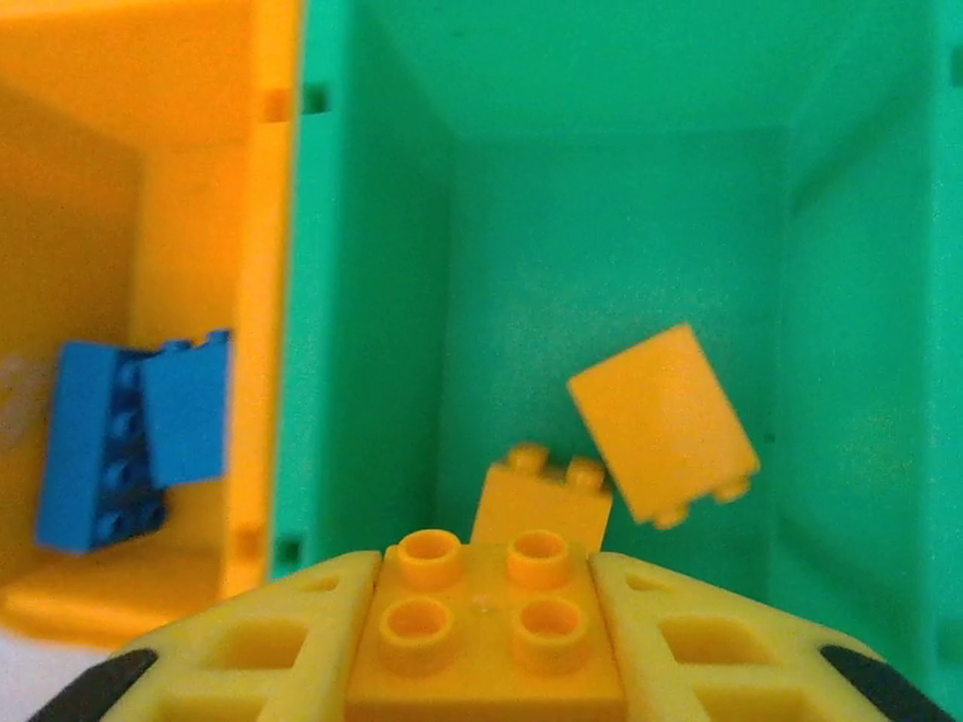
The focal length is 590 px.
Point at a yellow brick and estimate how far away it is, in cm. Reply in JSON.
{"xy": [673, 444], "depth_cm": 14.0}
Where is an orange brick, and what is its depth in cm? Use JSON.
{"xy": [527, 495], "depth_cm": 14.7}
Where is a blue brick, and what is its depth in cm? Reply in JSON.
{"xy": [101, 500], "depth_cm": 18.0}
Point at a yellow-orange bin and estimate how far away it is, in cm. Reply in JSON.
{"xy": [145, 109], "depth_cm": 18.0}
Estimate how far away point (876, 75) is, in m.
0.11
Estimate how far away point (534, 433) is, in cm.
17.9
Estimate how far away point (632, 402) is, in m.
0.14
